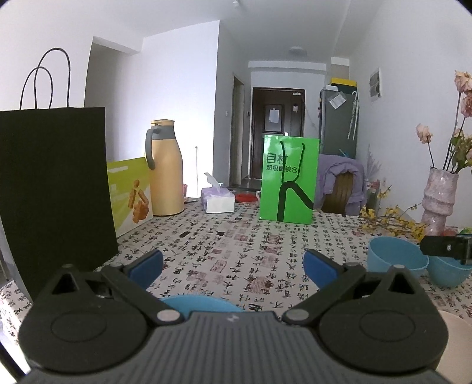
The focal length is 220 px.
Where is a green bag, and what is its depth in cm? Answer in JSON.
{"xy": [291, 159], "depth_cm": 69.4}
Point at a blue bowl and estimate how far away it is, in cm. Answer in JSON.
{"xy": [387, 251], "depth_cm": 43.4}
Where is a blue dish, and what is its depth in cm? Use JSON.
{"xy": [182, 303], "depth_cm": 26.4}
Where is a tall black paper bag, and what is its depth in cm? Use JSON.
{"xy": [55, 196], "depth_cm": 30.2}
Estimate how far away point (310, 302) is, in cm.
6.5
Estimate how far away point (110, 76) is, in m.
3.26
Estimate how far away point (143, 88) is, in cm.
315.7
